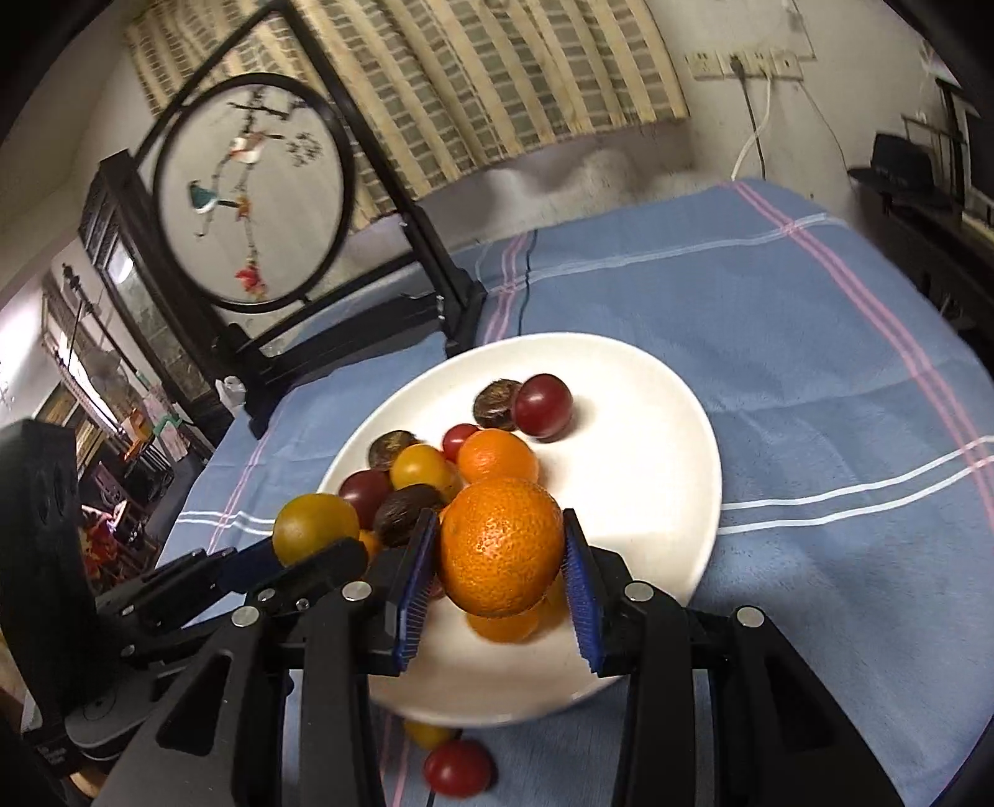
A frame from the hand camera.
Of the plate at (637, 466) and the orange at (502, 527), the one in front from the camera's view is the orange.
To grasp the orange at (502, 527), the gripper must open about 35 millimetres.
